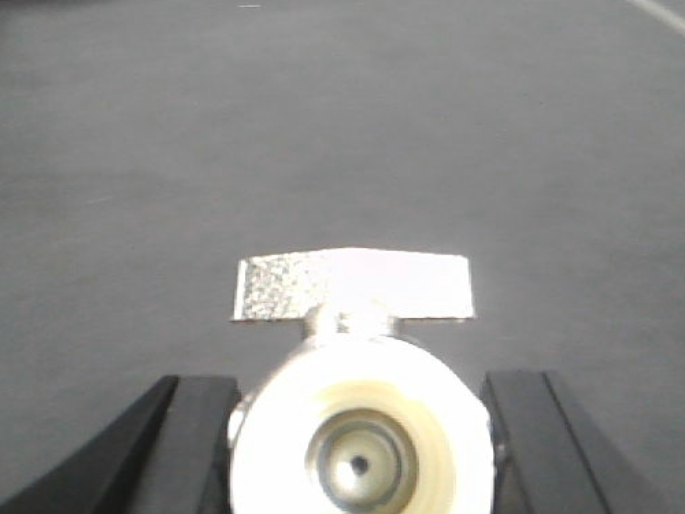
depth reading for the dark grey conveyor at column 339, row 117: 70cm
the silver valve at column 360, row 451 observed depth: 11cm
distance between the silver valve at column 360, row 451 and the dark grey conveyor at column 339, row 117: 62cm
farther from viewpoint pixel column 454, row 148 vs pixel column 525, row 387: Pixel column 454, row 148
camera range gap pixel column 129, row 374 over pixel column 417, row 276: 31cm
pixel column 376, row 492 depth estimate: 11cm
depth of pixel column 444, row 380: 11cm
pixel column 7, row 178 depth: 62cm
